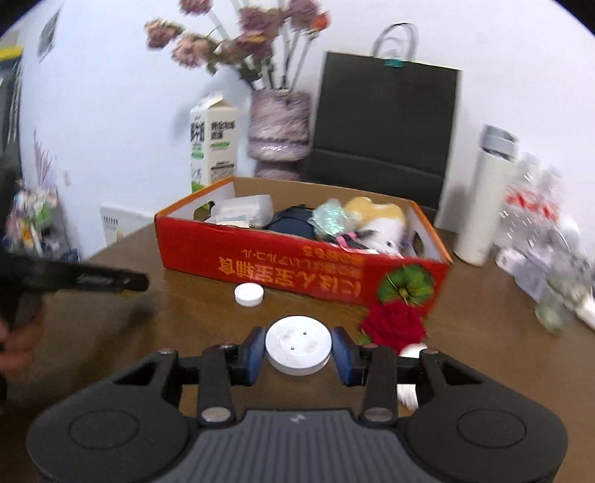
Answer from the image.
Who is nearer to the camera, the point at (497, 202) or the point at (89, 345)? the point at (89, 345)
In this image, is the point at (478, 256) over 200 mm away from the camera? yes
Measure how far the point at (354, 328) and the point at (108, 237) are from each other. 1220 mm
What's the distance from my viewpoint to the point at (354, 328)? 257 mm
